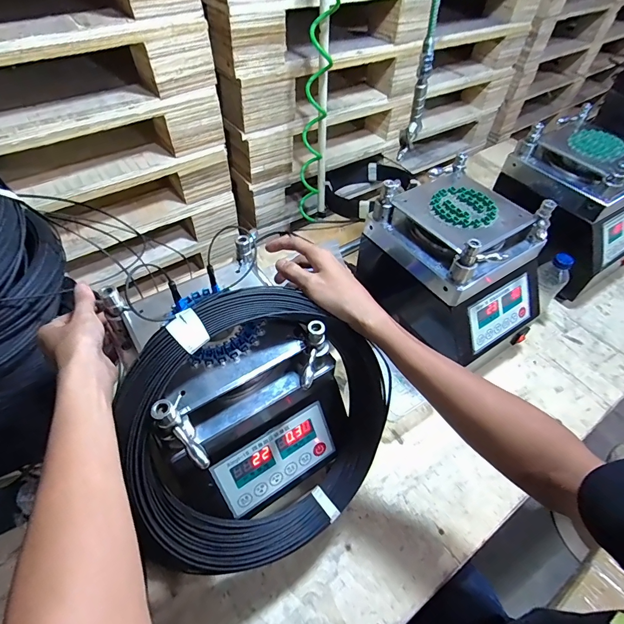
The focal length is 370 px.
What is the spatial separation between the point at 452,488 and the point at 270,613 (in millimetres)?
319

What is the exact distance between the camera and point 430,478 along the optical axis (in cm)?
60.1

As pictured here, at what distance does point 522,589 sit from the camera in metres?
1.23

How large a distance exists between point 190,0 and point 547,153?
2.394ft

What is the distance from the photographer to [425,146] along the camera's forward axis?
133.6 cm

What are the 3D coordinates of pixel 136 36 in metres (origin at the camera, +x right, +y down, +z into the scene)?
(-0.294, -0.461, 0.621)

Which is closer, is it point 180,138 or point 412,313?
point 412,313

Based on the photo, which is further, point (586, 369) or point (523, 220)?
point (586, 369)

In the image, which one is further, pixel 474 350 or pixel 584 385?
pixel 584 385

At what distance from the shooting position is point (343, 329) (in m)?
0.43

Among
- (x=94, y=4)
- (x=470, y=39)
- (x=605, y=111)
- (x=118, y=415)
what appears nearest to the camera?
(x=118, y=415)

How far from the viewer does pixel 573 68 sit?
1493mm

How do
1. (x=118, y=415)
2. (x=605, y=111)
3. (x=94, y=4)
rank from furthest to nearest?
1. (x=605, y=111)
2. (x=94, y=4)
3. (x=118, y=415)

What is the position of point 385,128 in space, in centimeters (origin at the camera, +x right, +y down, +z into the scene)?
(21.7, -54.2, 109.4)

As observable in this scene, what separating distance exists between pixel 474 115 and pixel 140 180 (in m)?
1.14

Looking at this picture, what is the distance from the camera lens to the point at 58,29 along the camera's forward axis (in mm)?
588

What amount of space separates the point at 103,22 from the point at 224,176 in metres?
0.35

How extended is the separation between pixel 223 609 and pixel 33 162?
83.9cm

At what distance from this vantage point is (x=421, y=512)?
1.869 feet

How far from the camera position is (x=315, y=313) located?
0.42 meters

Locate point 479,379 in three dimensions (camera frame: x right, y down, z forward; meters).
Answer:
(0.181, 0.073, 0.402)

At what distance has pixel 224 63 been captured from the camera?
0.77 meters

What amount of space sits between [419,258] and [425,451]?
1.063 feet
